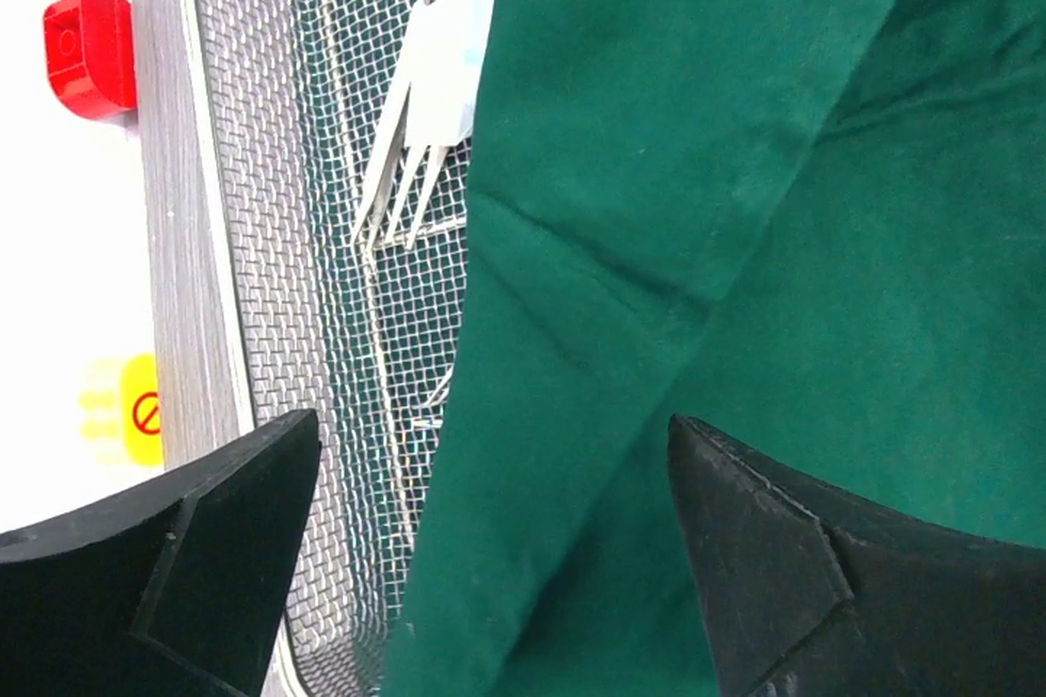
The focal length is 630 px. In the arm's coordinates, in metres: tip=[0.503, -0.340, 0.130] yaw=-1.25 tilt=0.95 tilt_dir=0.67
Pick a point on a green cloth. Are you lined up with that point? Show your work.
Green cloth: at (795, 185)
Where the gripper would land if lowered vertically: (552, 412)
Error right in the picture ≈ 0.065 m
Error up in the picture ≈ 0.065 m
Picture right, in the arm's axes = (cos(yaw), sin(yaw)) = (cos(-1.25), sin(-1.25)) = (0.315, -0.949)
Picture up, in the arm's axes = (-sin(yaw), cos(yaw)) = (0.949, 0.315)
Move = error right × picture right + error up × picture up = 0.065 × (0.315, -0.949) + 0.065 × (0.949, 0.315) = (0.082, -0.041) m
New position = tip + move = (0.503, -0.340) + (0.082, -0.041) = (0.585, -0.381) m
Distance to move = √(0.082² + (-0.041)²) = 0.092 m
Lined up (within 0.02 m)? 0.092 ≥ 0.02, so no
